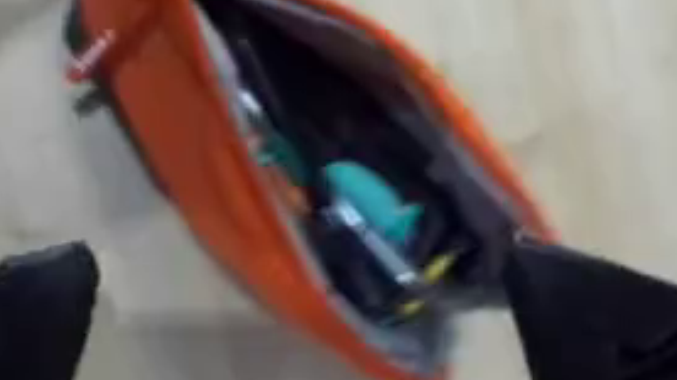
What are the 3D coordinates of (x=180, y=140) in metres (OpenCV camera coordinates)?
(-0.062, -0.019, 0.346)

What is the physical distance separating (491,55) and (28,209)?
0.763 ft

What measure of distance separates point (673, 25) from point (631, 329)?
35.6 centimetres

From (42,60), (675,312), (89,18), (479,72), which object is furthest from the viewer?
(479,72)

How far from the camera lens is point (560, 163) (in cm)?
45.7

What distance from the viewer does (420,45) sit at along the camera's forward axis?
0.44 m

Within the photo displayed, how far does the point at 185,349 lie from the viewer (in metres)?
0.40

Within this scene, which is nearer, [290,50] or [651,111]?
[290,50]

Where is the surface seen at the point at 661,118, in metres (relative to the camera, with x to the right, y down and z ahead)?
(0.167, -0.037, 0.476)

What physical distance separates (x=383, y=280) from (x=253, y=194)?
0.09m

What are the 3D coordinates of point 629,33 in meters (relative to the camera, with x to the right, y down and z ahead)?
(0.150, -0.081, 0.473)

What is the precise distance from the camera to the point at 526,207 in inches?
13.55

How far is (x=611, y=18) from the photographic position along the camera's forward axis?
1.544 ft

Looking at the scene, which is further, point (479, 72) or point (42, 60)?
point (479, 72)

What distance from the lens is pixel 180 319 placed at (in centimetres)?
39.8

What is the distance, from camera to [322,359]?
0.42 metres

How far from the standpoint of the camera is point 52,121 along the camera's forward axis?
0.39 meters

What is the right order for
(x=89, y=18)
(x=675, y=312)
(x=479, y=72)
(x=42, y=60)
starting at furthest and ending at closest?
(x=479, y=72) → (x=42, y=60) → (x=89, y=18) → (x=675, y=312)

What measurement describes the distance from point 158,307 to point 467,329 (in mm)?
149

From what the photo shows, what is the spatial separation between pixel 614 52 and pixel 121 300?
0.909ft

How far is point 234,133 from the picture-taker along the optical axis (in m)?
0.32

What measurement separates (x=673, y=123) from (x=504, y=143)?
0.321 ft
